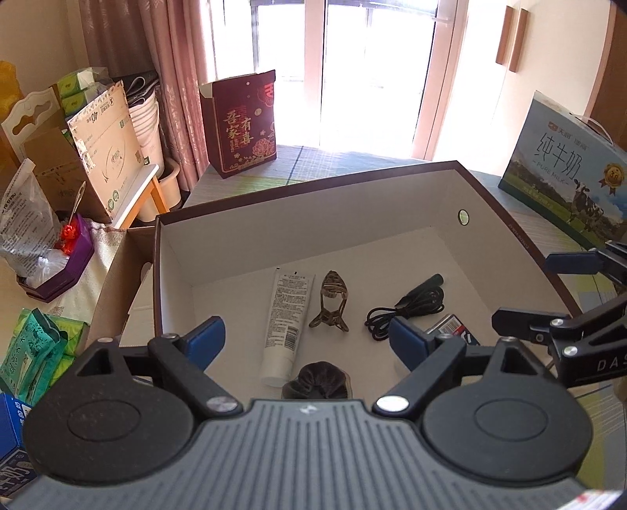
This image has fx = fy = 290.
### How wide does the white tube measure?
3.5 centimeters

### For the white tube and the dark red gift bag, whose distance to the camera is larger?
The dark red gift bag

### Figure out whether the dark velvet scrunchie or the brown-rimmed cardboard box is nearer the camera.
The dark velvet scrunchie

